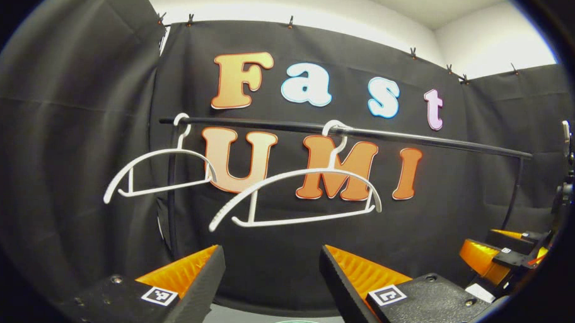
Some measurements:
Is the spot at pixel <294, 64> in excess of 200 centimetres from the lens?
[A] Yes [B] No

B

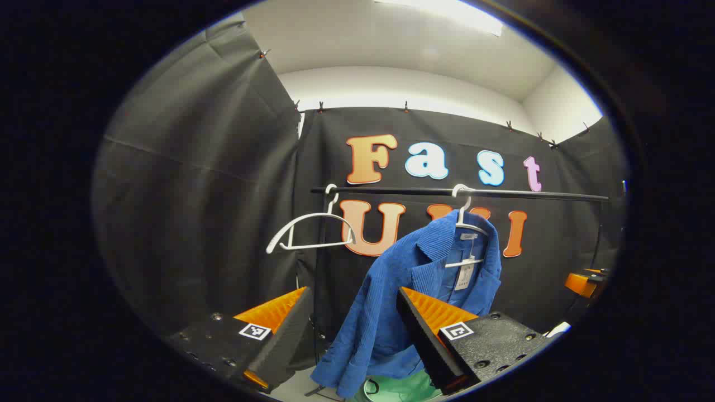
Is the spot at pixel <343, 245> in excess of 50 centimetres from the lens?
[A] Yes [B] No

A

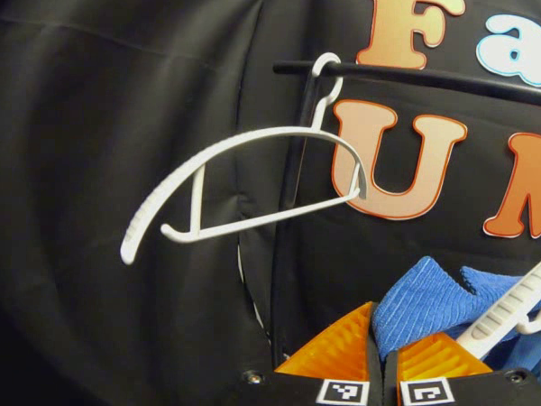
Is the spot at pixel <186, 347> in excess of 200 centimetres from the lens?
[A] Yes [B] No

B

